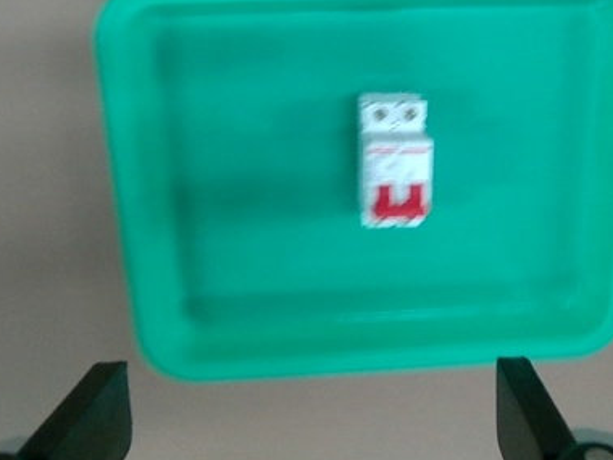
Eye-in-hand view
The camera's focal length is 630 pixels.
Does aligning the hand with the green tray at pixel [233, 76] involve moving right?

Nope

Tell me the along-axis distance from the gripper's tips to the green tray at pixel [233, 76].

238 mm or so.

